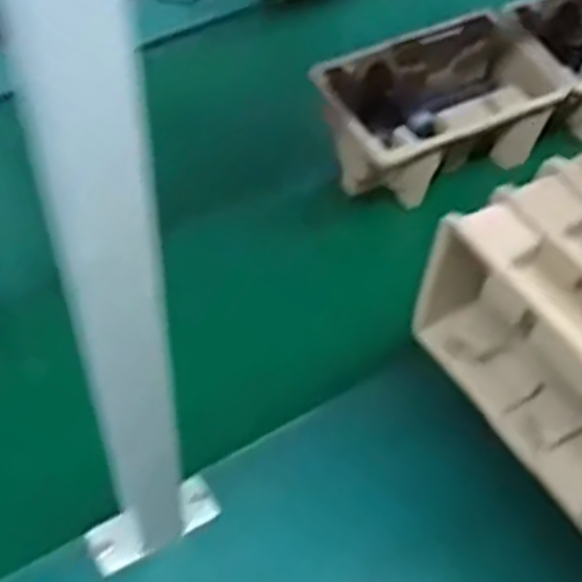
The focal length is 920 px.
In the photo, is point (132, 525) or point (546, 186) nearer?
point (546, 186)

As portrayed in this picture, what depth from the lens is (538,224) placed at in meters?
0.591

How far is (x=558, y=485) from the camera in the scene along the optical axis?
62.3 cm

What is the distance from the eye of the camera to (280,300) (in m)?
0.991

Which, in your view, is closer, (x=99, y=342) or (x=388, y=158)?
(x=99, y=342)

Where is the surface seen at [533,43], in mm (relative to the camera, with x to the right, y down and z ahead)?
(255, -261, 977)

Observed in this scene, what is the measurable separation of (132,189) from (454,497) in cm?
48.5

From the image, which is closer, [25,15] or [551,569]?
[25,15]

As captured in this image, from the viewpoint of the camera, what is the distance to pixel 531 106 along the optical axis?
910 millimetres

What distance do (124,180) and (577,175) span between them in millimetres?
333

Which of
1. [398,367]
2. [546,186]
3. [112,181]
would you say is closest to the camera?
[112,181]

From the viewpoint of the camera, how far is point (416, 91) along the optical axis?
94.6 centimetres

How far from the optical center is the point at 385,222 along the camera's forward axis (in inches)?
38.53

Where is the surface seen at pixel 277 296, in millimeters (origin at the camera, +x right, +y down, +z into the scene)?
(-15, 6, 990)

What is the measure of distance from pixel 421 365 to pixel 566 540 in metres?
0.191

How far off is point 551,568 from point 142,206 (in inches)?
20.19

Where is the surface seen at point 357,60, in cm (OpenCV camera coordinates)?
(6.7, -23.3, 93.3)

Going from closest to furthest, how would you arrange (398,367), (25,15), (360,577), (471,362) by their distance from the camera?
(25,15) → (471,362) → (360,577) → (398,367)

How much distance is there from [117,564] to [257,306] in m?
0.349

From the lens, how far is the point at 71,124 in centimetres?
38.2

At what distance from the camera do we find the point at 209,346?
1006 mm

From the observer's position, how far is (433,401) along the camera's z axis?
2.694 feet

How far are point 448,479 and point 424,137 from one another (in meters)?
0.322
